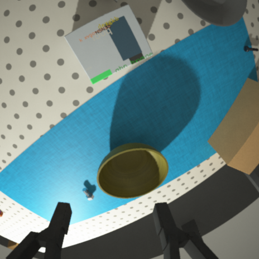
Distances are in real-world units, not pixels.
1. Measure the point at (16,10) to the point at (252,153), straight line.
18.1 inches.
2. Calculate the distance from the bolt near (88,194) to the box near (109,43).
11.5 inches.
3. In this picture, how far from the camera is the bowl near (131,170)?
12.2 inches.
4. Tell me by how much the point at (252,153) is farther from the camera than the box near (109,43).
4.2 inches.
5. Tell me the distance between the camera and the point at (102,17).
5.2 inches.
